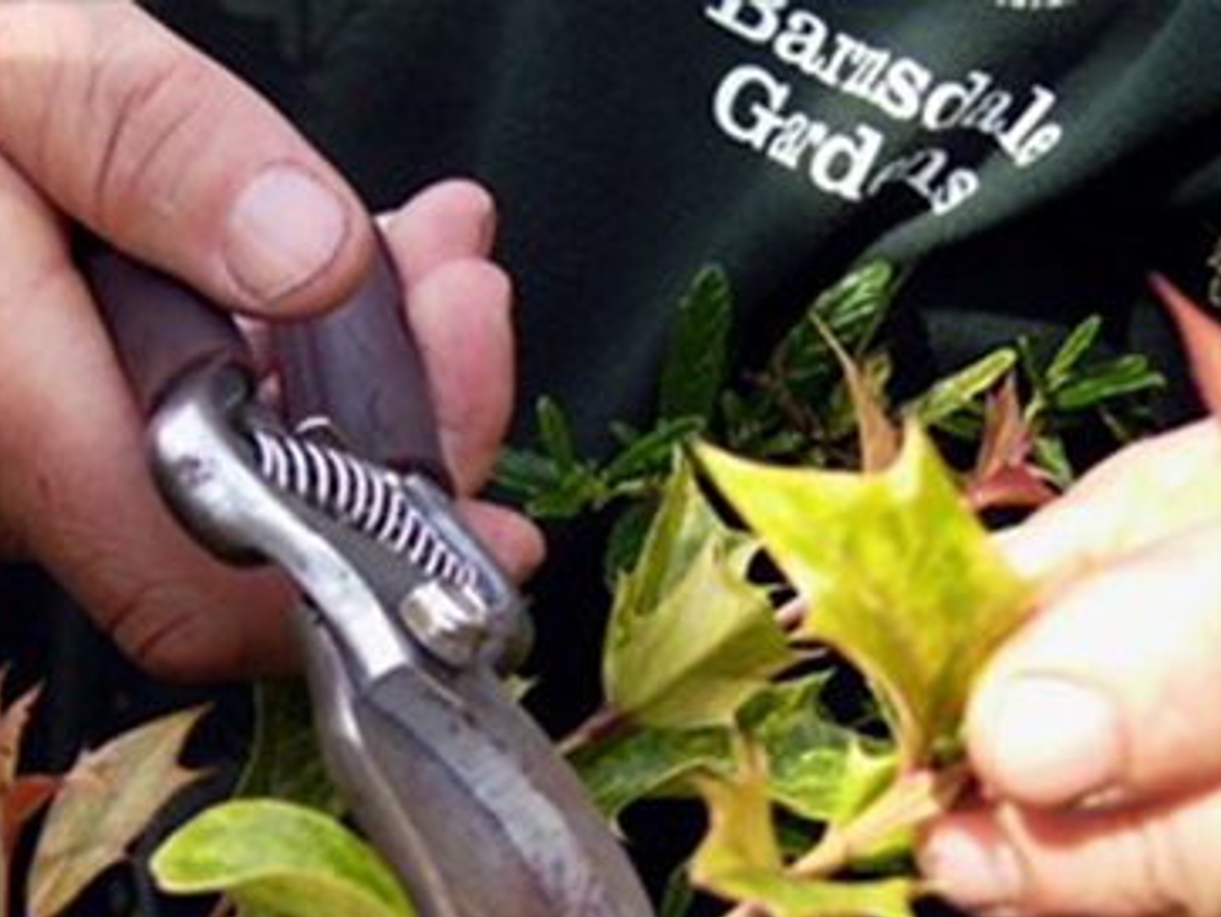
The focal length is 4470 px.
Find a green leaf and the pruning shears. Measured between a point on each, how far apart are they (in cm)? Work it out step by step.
Green leaf: at (888, 578), depth: about 43.7 cm
Pruning shears: at (403, 648), depth: about 51.4 cm
Gap in the image plane: about 5.2 cm
Depth gap = 51.4 - 43.7 = 7.7 cm
Total distance = sqrt(gap in the image plane^2 + depth gap^2) = sqrt(5.2^2 + 7.7^2) = 9.3 cm
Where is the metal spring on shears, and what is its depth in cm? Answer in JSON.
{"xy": [359, 500], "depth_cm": 53.5}
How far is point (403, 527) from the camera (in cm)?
53.1
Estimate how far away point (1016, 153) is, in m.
0.69
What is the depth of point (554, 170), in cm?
72.4
